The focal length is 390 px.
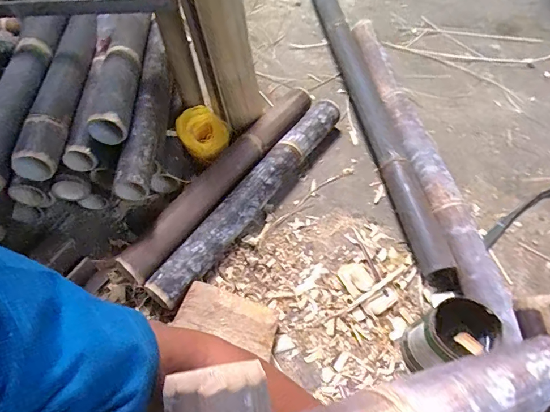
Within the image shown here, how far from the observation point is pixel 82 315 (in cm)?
22.7

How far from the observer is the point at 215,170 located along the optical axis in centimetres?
80.0

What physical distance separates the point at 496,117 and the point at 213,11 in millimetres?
735

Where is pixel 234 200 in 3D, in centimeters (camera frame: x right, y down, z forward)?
(-8.0, -1.0, 75.2)

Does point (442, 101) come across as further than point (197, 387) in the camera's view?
Yes

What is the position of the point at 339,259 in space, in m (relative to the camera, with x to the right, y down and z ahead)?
(0.124, 0.104, 0.769)

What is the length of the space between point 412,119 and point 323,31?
464 millimetres

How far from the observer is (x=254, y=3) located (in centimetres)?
128.7

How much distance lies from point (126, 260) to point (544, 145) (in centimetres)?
95.9

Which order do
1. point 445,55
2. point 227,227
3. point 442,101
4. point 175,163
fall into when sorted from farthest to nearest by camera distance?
1. point 445,55
2. point 442,101
3. point 175,163
4. point 227,227

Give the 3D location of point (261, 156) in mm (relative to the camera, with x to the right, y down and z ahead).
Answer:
(-30, -110, 860)

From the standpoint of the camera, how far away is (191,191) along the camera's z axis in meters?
0.758

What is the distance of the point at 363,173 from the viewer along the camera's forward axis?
889 mm

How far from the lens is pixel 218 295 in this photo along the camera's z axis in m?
0.657

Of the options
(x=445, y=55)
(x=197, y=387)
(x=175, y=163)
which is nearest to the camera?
(x=197, y=387)

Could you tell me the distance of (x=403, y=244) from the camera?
78.5 cm

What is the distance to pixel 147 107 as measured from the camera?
72.2 cm

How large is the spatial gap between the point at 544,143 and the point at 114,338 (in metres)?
1.050

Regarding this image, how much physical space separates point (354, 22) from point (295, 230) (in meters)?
0.699

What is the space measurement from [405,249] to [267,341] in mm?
336

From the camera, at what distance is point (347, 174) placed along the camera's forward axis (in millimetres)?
887

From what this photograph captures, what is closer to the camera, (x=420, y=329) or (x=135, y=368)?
(x=135, y=368)
